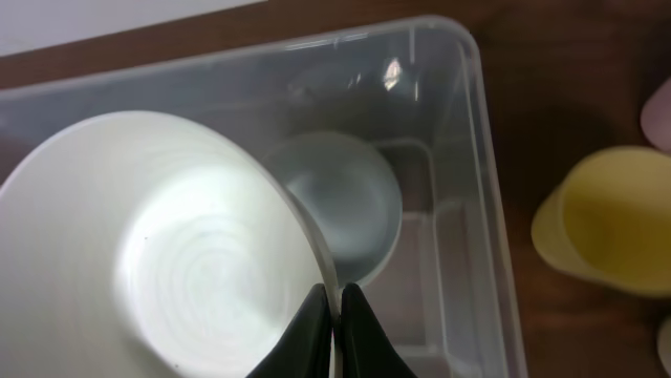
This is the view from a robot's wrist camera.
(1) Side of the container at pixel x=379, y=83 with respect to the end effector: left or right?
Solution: To center on the container at pixel x=379, y=83, the arm must translate right.
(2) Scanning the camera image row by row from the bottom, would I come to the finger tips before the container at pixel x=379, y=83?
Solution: Yes.
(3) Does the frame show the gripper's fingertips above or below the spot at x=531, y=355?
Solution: The gripper's fingertips appear above the spot at x=531, y=355 in the frame.
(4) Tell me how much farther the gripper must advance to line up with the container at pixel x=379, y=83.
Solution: The remaining forward travel before the fingers are even with the container at pixel x=379, y=83 is 6.1 inches.
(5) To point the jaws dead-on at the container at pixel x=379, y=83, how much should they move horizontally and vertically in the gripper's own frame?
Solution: To center the container at pixel x=379, y=83 on the tool axis, the gripper moves 1.1 inches to the right and 1.6 inches up.
